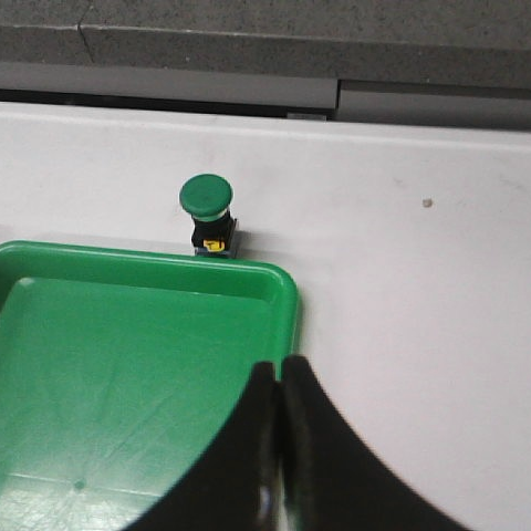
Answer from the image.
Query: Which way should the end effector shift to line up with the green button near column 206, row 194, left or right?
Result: left
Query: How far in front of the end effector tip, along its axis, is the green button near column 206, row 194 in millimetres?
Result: 279 millimeters
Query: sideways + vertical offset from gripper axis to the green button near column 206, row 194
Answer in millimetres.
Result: left 54 millimeters / down 26 millimeters
